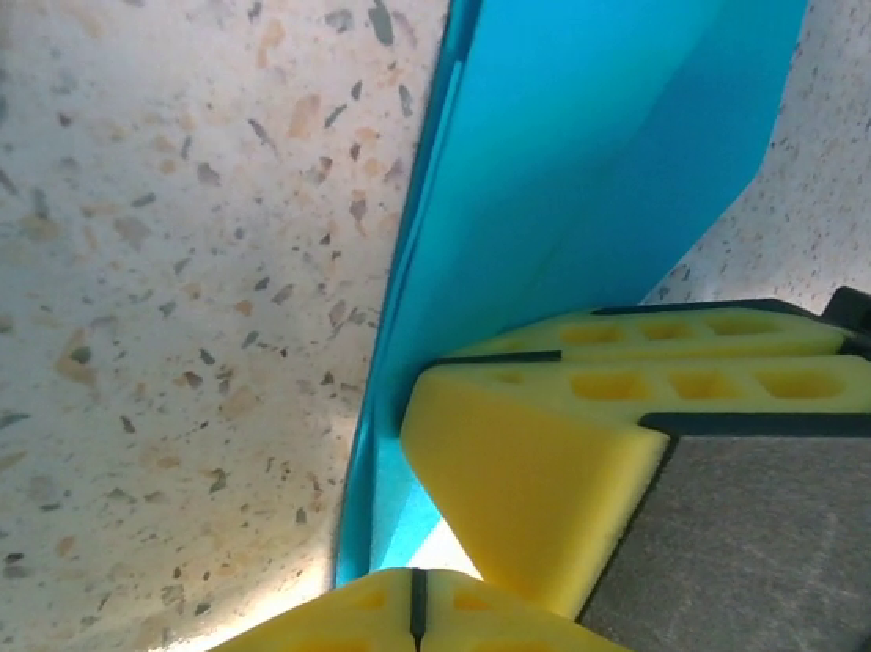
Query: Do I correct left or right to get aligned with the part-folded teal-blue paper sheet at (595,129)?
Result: right
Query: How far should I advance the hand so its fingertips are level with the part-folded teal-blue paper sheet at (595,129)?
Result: approximately 1.5 inches
